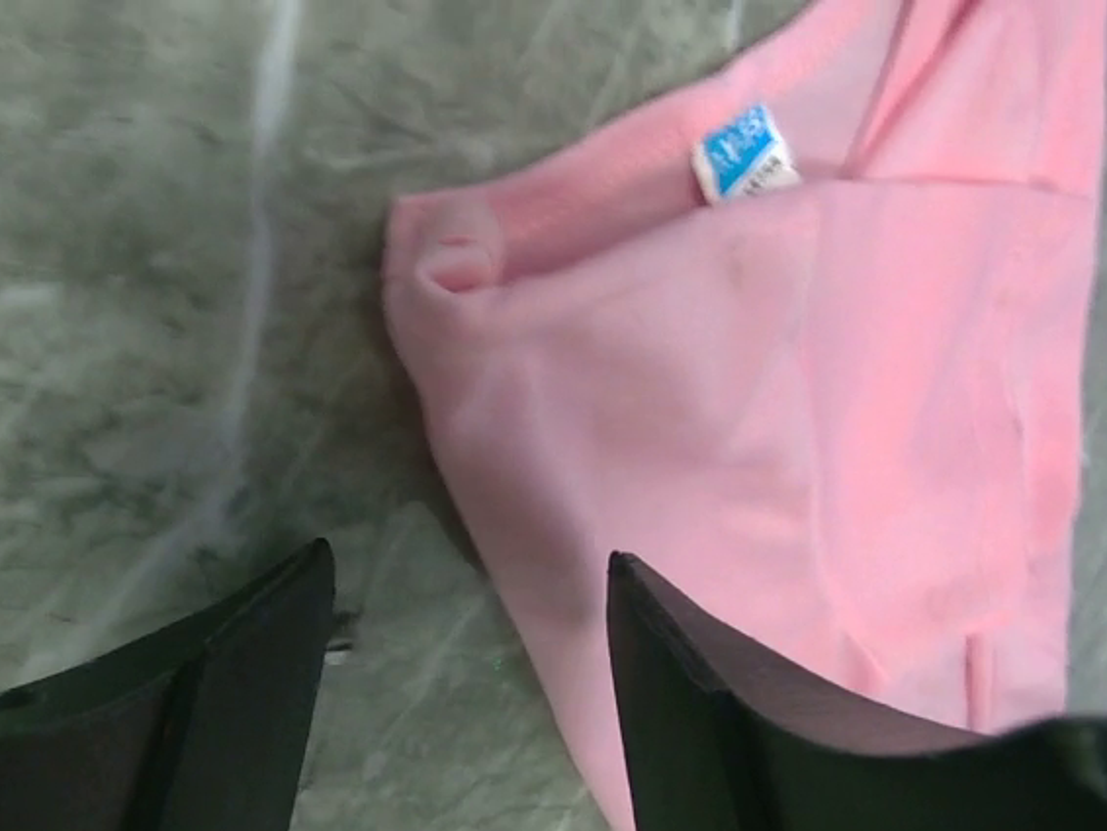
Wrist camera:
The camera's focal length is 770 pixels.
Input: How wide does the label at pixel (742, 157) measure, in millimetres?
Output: 18 millimetres
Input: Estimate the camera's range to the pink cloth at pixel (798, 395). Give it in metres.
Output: Somewhere near 0.195 metres.
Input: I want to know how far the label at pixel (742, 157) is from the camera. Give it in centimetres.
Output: Roughly 17.7 centimetres from the viewpoint.
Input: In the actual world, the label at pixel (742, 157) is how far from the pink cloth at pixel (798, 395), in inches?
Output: Around 2.4 inches, point to point.
